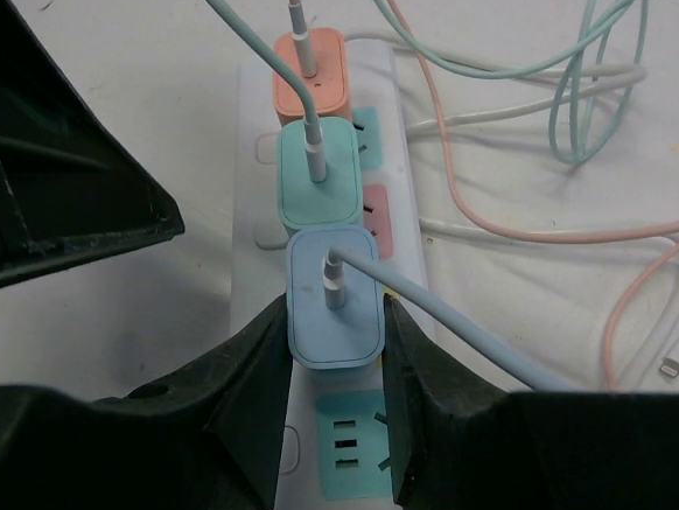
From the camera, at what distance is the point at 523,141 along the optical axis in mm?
238

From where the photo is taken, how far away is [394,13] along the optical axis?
272 mm

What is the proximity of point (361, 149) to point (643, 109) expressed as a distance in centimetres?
17.3

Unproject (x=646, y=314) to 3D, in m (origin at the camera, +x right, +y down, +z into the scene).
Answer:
(0.139, 0.027, 0.202)

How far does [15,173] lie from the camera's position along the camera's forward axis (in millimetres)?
102

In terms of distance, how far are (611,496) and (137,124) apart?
26.0cm

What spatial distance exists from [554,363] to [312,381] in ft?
0.35

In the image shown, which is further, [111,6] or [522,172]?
[111,6]

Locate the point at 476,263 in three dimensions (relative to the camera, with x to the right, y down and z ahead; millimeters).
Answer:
(64, 4, 211)

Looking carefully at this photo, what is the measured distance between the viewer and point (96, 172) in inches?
4.87

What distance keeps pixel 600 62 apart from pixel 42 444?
0.31 m

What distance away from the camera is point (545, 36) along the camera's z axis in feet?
0.88

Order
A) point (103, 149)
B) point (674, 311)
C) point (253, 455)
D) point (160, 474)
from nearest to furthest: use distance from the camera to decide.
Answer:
point (160, 474) < point (253, 455) < point (103, 149) < point (674, 311)

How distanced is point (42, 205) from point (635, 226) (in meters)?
0.24

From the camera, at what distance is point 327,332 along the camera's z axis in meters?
0.13

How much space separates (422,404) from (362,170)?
13.0 cm

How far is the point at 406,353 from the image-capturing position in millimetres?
98

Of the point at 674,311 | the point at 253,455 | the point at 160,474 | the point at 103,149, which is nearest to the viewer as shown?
the point at 160,474

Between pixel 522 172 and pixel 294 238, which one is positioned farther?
pixel 522 172

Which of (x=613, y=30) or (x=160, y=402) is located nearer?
(x=160, y=402)

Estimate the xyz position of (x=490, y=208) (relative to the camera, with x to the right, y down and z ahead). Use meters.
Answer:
(0.074, -0.023, 0.223)

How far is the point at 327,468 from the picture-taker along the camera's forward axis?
149 mm

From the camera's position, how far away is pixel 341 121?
14.7 centimetres
